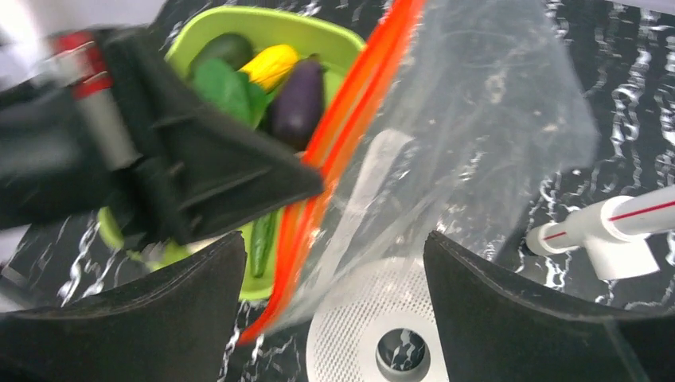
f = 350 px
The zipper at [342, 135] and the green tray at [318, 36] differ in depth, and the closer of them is the zipper.
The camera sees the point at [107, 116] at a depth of 13.3 cm.
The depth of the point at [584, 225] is 27.5 cm.
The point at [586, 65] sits 45.8 cm from the camera.
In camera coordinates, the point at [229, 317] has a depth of 12.5 cm.
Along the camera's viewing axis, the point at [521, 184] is 43.3 cm out.
